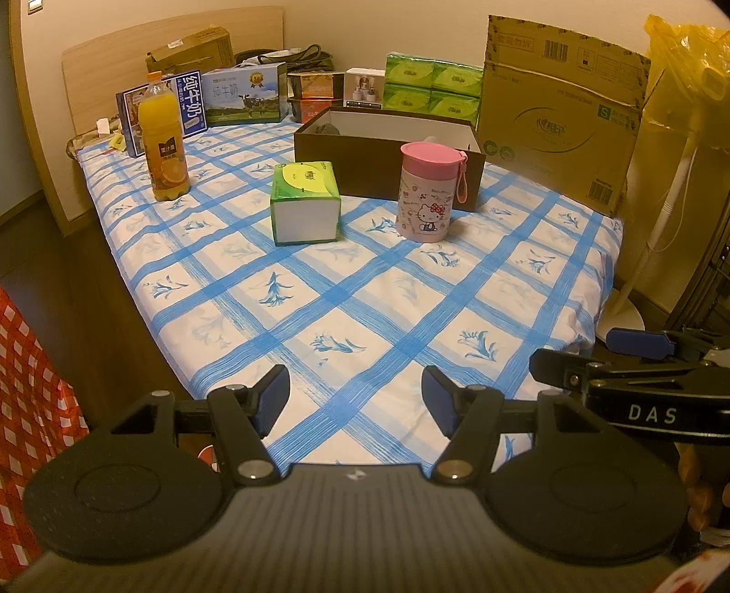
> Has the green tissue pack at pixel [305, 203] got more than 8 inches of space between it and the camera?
yes
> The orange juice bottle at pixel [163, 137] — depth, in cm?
54.3 centimeters
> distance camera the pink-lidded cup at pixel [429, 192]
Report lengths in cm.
46.6 centimeters
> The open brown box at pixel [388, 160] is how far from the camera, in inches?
22.0 inches
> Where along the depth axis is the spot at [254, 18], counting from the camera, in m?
1.476 meters
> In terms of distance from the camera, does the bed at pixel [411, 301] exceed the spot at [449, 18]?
no
